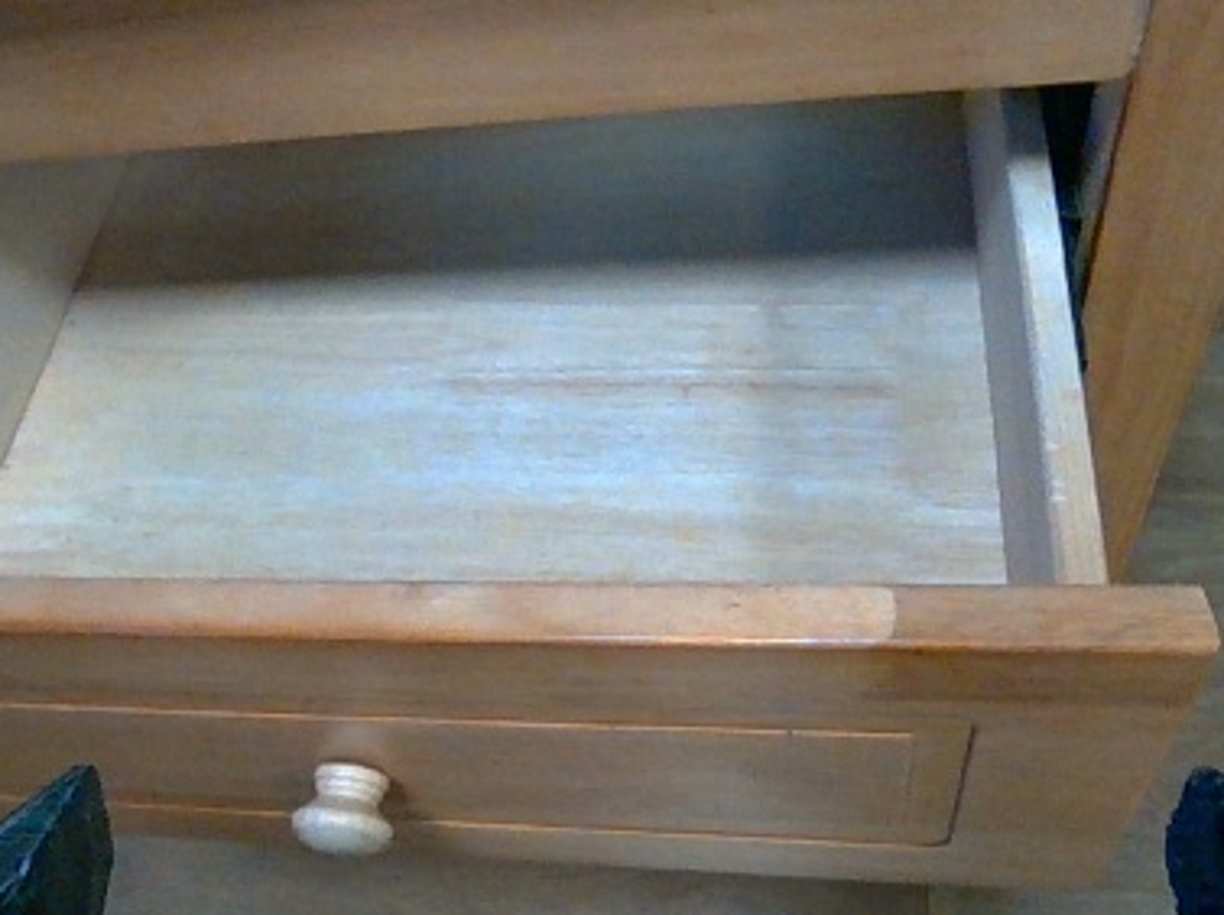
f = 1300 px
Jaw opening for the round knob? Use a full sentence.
Width-wise, the round knob comes in at 20mm.
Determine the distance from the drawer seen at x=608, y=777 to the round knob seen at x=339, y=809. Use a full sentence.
Going straight from the drawer to the round knob covers 66mm.
